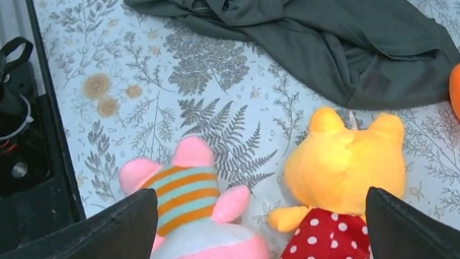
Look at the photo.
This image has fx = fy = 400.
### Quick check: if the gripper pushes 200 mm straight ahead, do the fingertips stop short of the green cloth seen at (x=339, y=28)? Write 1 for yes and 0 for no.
1

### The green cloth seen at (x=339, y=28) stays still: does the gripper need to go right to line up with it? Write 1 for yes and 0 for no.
1

